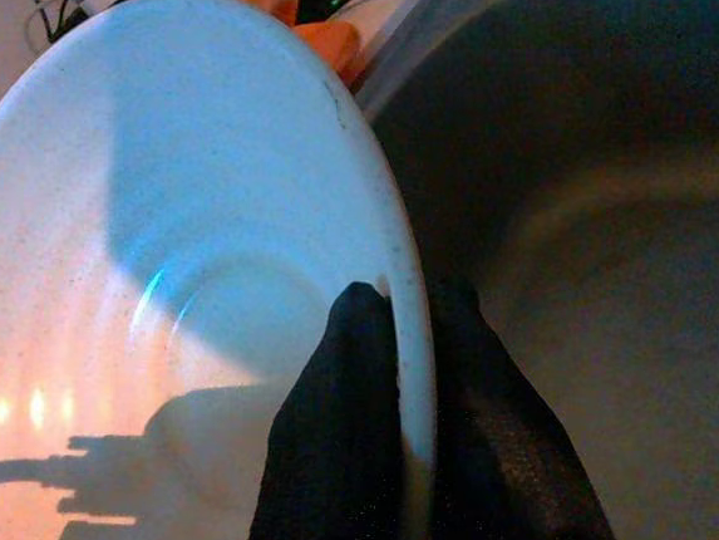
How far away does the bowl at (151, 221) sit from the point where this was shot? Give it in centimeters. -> Somewhere near 14.9 centimeters.
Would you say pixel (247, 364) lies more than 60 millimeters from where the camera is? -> Yes
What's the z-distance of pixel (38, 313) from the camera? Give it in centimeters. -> Approximately 15.5 centimeters.
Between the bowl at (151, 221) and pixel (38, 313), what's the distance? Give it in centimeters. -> The distance is about 4.6 centimeters.
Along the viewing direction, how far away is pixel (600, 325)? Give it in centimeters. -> I'd say 33.6 centimeters.
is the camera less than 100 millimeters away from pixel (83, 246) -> No
